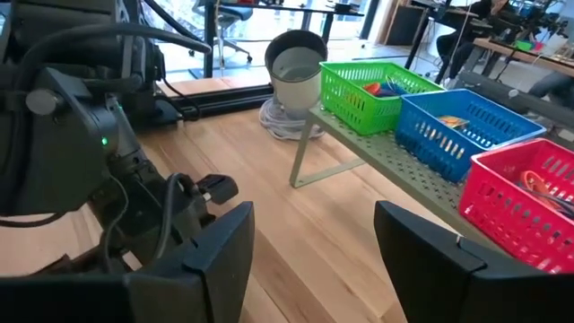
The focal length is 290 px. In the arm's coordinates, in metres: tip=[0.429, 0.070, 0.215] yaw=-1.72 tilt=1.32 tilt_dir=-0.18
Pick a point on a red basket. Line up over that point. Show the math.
Red basket: at (529, 229)
Where the gripper would land: below the image
Error right in the image ≈ 0.182 m
Error up in the image ≈ 0.073 m
Image right, in the arm's axes = (cos(yaw), sin(yaw)) = (cos(-1.72), sin(-1.72)) = (-0.149, -0.989)
Image up, in the arm's axes = (-sin(yaw), cos(yaw)) = (0.989, -0.149)
Move = error right · image right + error up · image up = 0.182 · (-0.149, -0.989) + 0.073 · (0.989, -0.149) = (0.045, -0.191) m
Target = tip + move = (0.429, 0.070) + (0.045, -0.191) = (0.474, -0.121) m
Length of the move = √(0.045² + (-0.191)²) = 0.196 m
Already lined up (within 0.02 m)? 0.196 ≥ 0.02, so no
